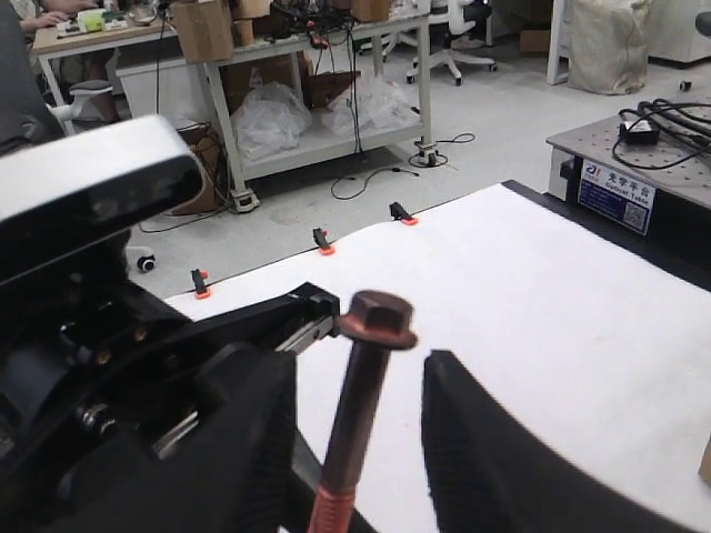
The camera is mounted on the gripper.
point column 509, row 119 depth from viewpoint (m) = 3.330
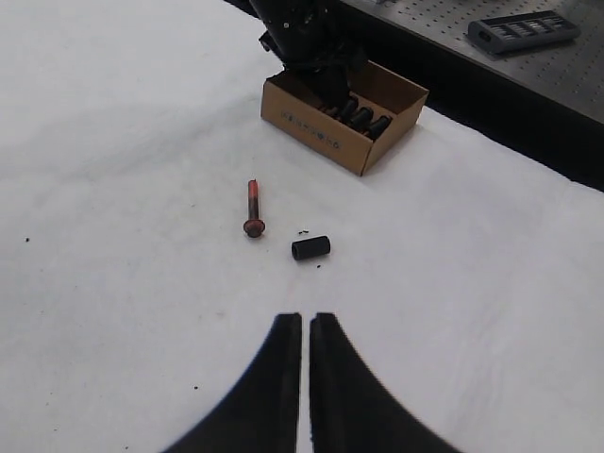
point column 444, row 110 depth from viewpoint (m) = 0.692
